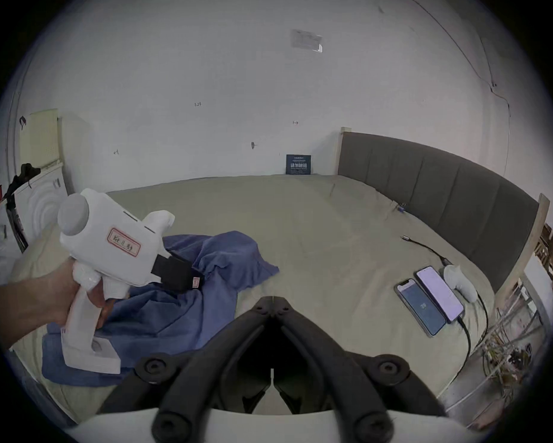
### Is point (170, 324) more in the foreground than point (209, 182)? Yes or no?
yes

### What depth does the camera see point (378, 269) at? No need to be exact.
roughly 33 cm

### What's the z-distance of point (417, 285) from the camera? No need to be exact.
roughly 28 cm

### Seen from the camera, which is farther off, point (243, 97) or point (248, 266)?
point (243, 97)

### How far is point (260, 89) from where the picture was taken? No need to be exact.
roughly 82 cm

